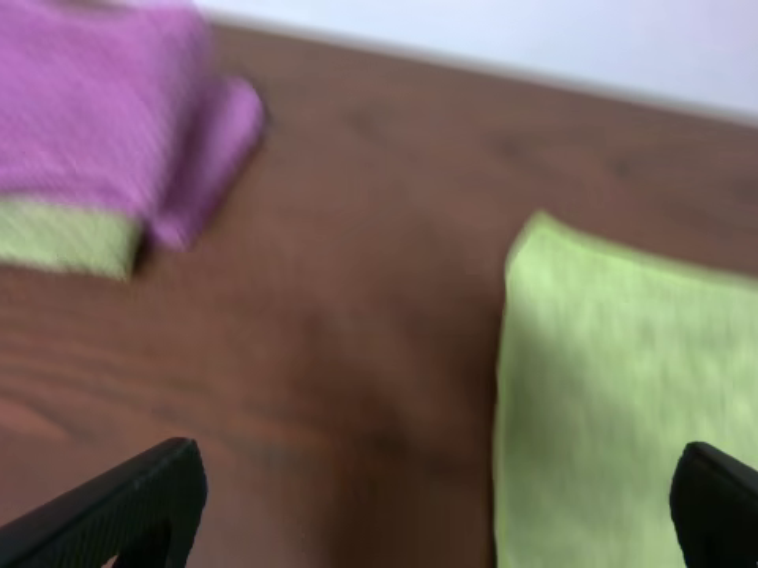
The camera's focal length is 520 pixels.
<question>how far ahead along the gripper direction is the lime-green cloth at (16, 231)
Reply in plain English.</question>
<answer>The lime-green cloth at (16, 231): 6.1 inches.</answer>
<question>Where's the lime-green cloth at (16, 231) relative to the claw, left or right? Reply in plain English.</question>
<answer>Left, judging by the image.</answer>
